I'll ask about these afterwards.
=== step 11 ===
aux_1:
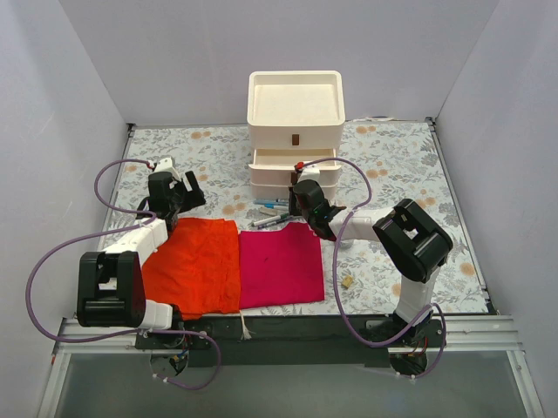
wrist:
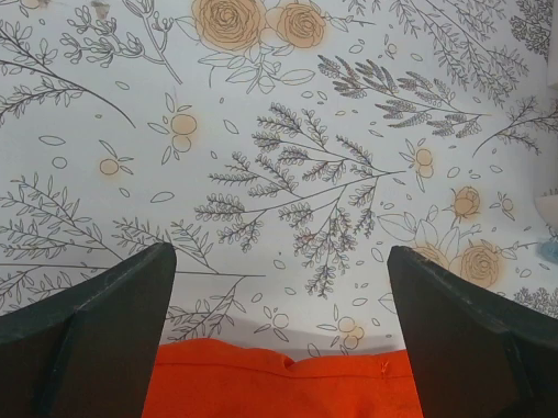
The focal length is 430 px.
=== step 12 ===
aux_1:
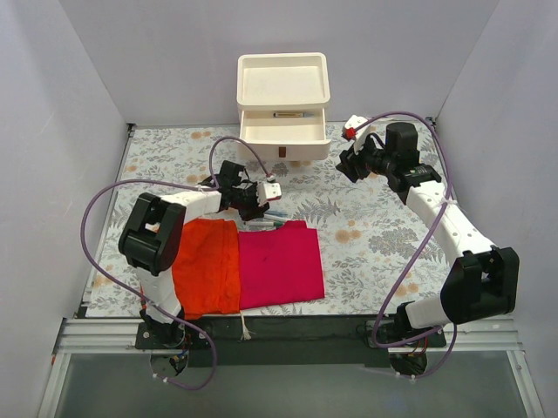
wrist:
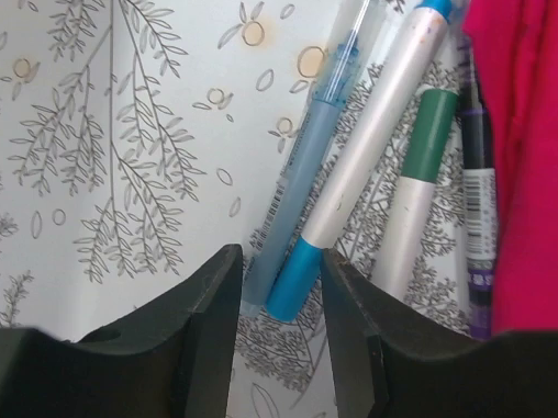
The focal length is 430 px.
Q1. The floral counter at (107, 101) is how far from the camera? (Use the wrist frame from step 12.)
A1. 16.9 cm.

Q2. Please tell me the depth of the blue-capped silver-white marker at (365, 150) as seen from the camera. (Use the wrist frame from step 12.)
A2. 15.2 cm or so.

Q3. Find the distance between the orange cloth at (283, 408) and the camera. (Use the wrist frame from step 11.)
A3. Somewhere near 19.0 cm.

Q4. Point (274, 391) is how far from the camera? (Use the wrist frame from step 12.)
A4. Roughly 16.8 cm from the viewpoint.

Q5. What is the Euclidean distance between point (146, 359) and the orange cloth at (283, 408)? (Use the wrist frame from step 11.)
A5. Somewhere around 8.8 cm.

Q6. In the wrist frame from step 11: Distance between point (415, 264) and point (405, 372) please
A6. Just about 11.8 cm.

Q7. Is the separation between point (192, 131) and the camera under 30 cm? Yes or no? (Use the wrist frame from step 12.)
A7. yes

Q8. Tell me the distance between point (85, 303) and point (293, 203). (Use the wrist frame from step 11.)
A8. I'd say 15.0 cm.

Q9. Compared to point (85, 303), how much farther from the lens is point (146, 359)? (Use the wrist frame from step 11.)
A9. Roughly 3.3 cm farther from the camera.

